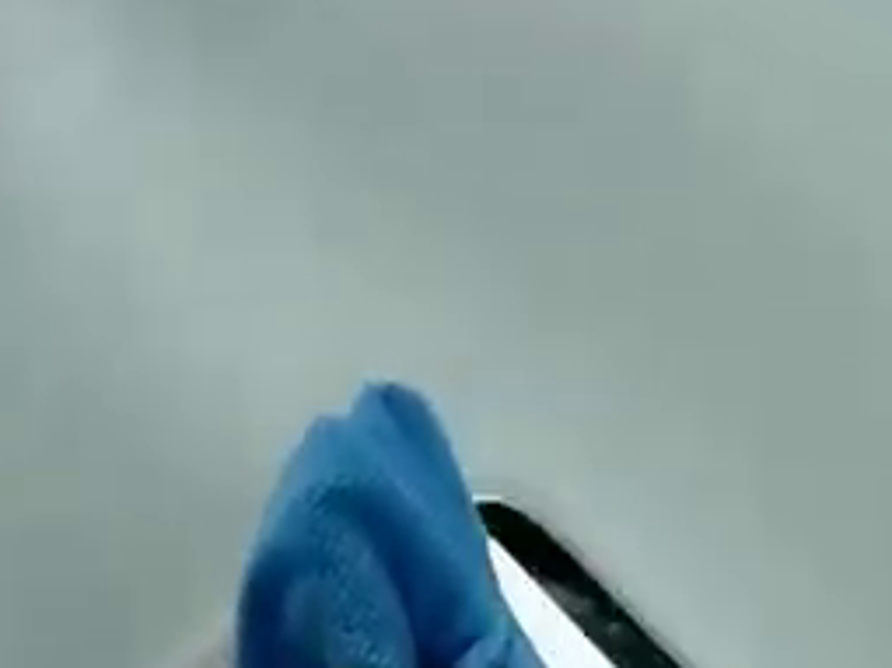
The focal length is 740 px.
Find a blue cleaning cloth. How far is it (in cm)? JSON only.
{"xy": [369, 592], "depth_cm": 11.6}
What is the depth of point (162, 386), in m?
0.171
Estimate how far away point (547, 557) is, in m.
0.138
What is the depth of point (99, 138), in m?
0.210
